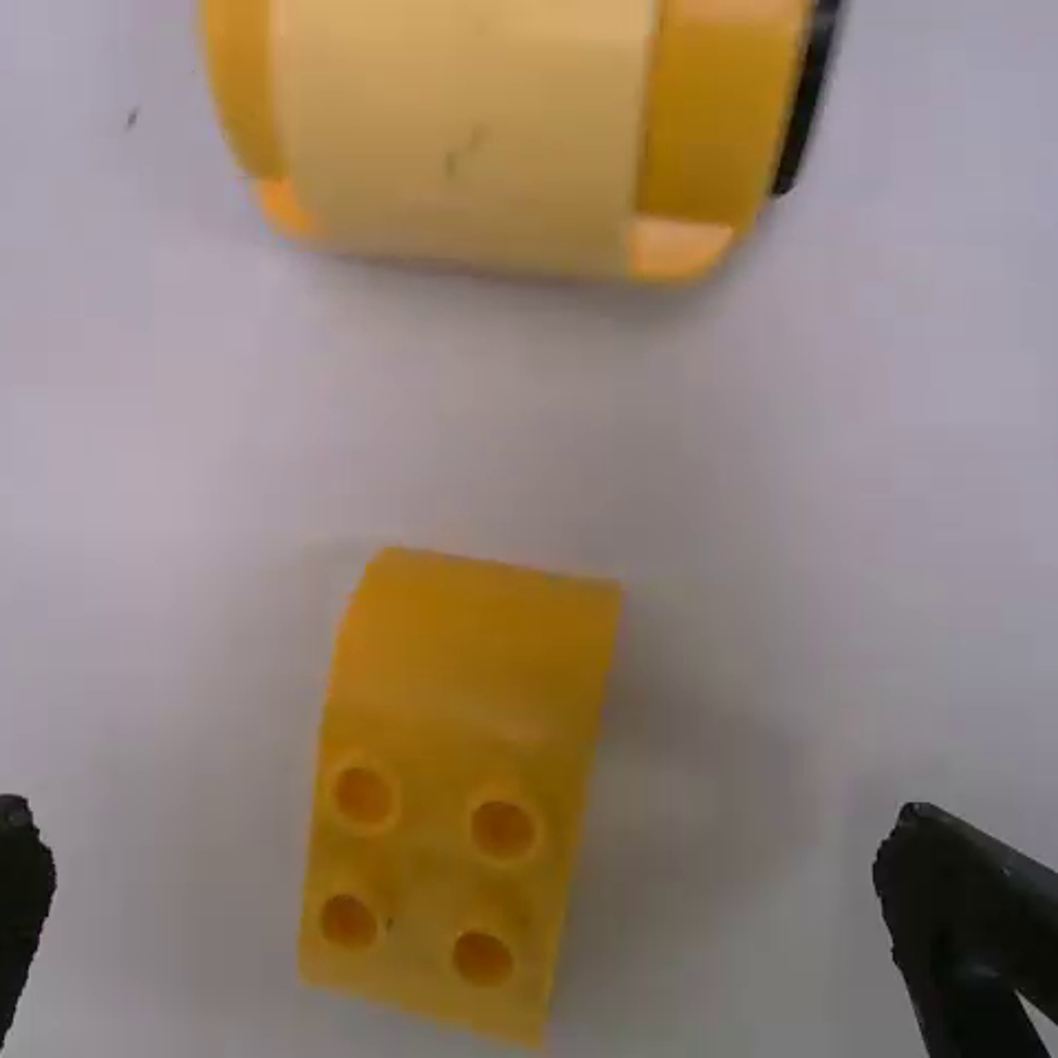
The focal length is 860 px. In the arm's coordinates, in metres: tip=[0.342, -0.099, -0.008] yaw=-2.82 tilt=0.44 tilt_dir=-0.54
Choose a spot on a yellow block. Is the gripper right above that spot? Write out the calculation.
Yellow block: at (459, 737)
Going straight down, the gripper lands at: (462, 845)
Offset right in the picture ≈ 0.000 m
Offset up in the picture ≈ 0.013 m
Picture right, in the arm's axes = (cos(yaw), sin(yaw)) = (cos(-2.82), sin(-2.82)) = (-0.949, -0.316)
Picture up, in the arm's axes = (-sin(yaw), cos(yaw)) = (0.316, -0.949)
Move = offset right × picture right + offset up × picture up = 0.000 × (-0.949, -0.316) + 0.013 × (0.316, -0.949) = (0.004, -0.012) m
Goal = tip + move = (0.342, -0.099) + (0.004, -0.012) = (0.346, -0.111) m
Length of the move = √(0.004² + (-0.012)²) = 0.013 m
Lined up (within 0.02 m)? 0.013 < 0.02, so yes
